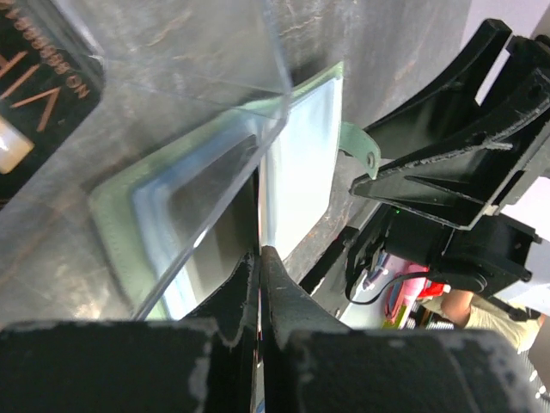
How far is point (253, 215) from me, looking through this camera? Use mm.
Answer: About 182 mm.
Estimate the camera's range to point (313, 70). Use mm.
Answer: About 210 mm.
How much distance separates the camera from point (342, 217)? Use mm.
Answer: About 342 mm.
